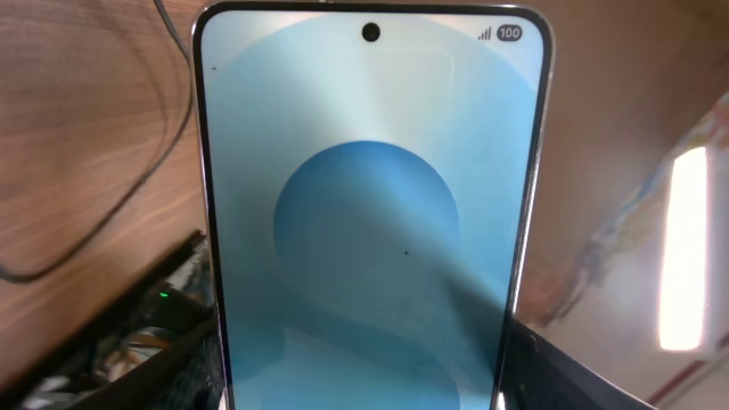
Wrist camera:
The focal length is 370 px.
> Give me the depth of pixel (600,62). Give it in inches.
About 30.2 in
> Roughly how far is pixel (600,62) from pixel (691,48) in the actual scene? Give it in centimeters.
About 16.4 cm
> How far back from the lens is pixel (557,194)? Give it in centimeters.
About 90.3 cm
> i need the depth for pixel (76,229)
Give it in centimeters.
About 29.8 cm
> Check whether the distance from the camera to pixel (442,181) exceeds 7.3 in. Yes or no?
No
